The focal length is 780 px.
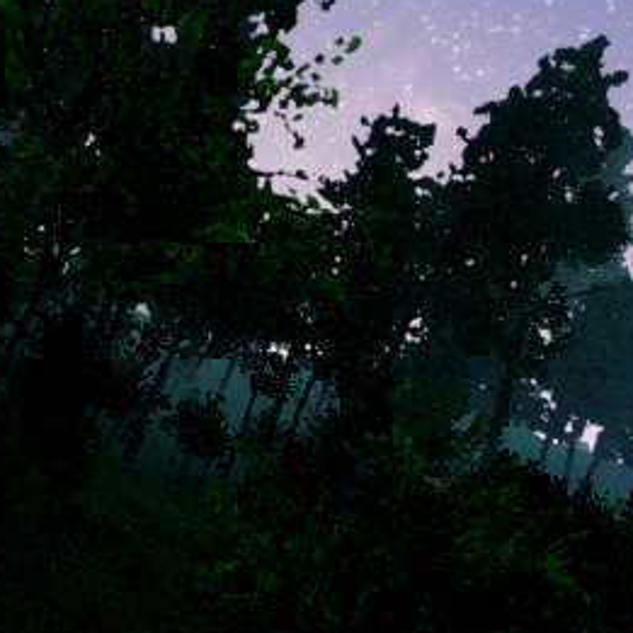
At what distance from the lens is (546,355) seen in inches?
2782

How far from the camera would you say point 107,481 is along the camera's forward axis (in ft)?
133

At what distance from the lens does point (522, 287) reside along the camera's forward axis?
76.1 m

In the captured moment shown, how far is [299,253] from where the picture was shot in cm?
1552

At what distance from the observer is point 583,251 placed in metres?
76.3

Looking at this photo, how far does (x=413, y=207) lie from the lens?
232ft

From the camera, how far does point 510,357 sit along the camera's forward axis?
259 ft

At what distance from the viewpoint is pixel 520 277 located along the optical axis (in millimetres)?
72664
